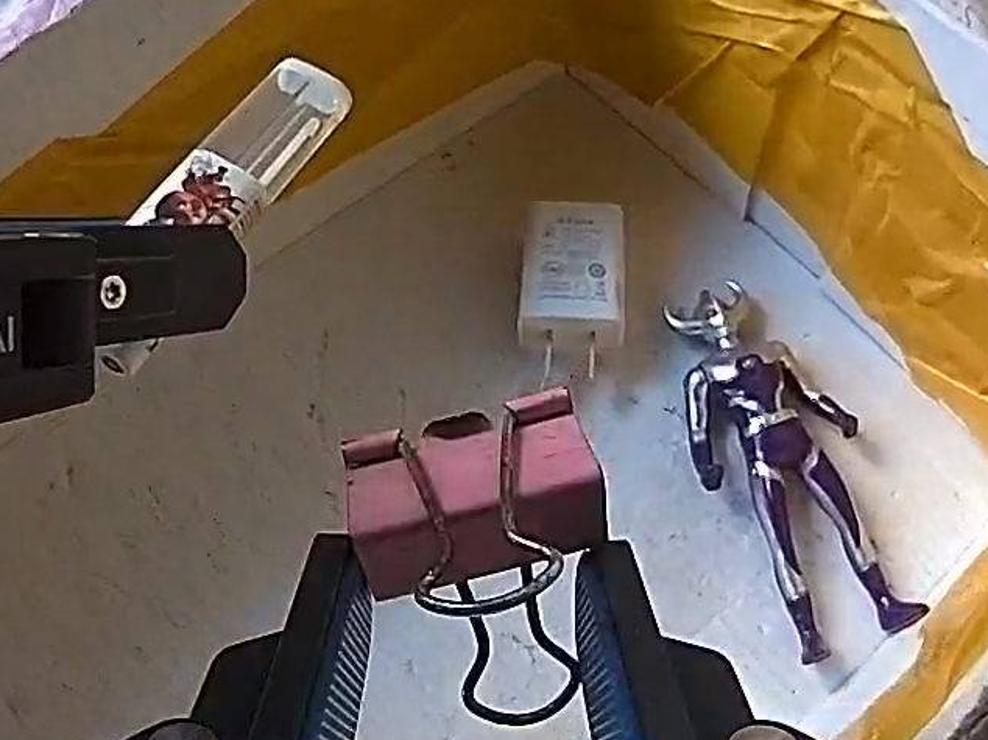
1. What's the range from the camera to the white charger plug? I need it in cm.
27.8cm.
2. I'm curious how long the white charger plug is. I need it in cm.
4.6cm end to end.
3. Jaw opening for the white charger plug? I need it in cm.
Probably around 3.0cm.
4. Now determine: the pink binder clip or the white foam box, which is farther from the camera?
That's the white foam box.
